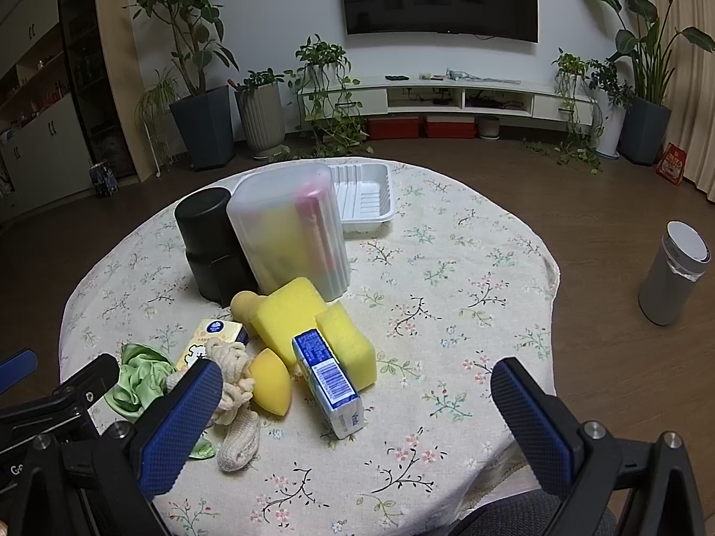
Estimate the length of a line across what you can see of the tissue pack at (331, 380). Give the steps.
Physical size ≈ 2.7 cm
Endpoints: (311, 391), (345, 374)
Apparent size = √((345 - 311)² + (391 - 374)²) = 38 px
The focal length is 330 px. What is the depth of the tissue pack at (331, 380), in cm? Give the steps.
Depth = focal length × physical size / apparent size = 330 × 2.7 / 38 = 23.4 cm
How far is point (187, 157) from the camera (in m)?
2.265
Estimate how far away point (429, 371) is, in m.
0.275
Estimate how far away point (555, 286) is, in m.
0.353
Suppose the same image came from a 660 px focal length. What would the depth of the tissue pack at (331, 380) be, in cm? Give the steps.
Depth = focal length × physical size / apparent size = 660 × 2.7 / 38 = 46.9 cm
